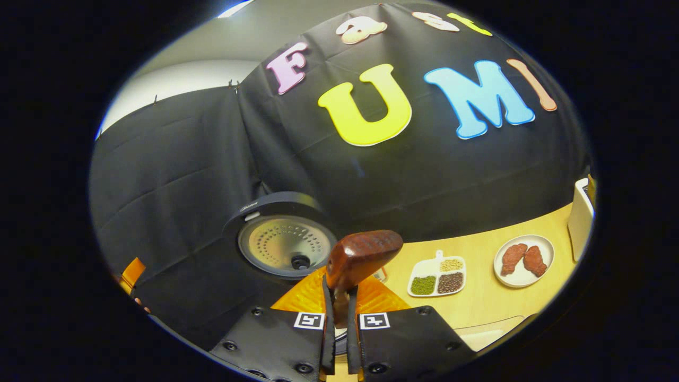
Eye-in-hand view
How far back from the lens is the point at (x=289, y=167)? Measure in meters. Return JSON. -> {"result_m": 0.772}
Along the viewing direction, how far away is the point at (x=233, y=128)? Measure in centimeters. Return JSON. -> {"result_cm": 83.3}
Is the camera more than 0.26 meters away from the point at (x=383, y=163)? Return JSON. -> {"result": true}
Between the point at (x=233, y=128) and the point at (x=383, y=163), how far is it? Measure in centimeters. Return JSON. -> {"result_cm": 92.7}
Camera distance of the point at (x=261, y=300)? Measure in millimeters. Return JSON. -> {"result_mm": 800}
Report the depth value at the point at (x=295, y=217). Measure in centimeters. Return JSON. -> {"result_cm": 27.7}
